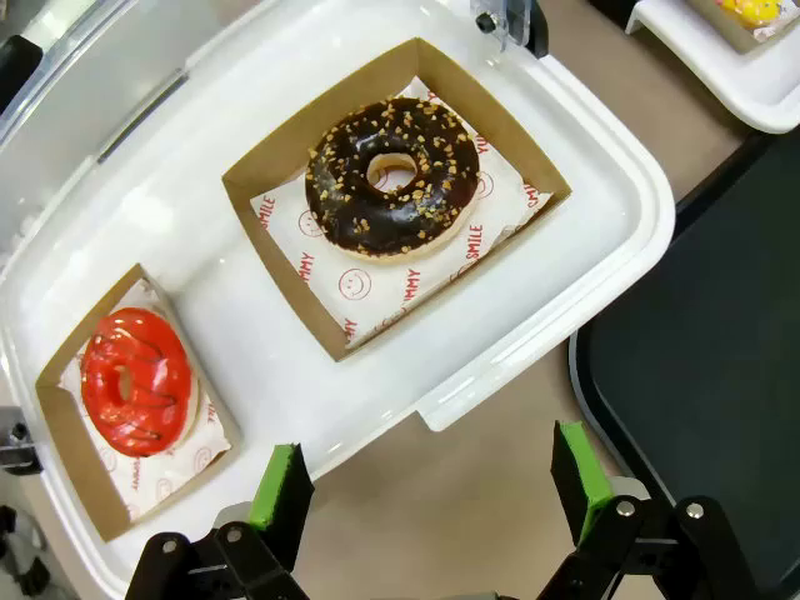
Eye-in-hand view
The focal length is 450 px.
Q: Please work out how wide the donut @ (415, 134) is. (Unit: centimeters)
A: The donut @ (415, 134): about 8.9cm.
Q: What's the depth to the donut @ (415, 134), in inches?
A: The camera is 8.7in from the donut @ (415, 134).
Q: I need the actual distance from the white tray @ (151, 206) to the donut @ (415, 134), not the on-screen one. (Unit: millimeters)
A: Best guess: 198mm.
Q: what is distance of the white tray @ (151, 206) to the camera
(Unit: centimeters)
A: Somewhere near 28.7cm.
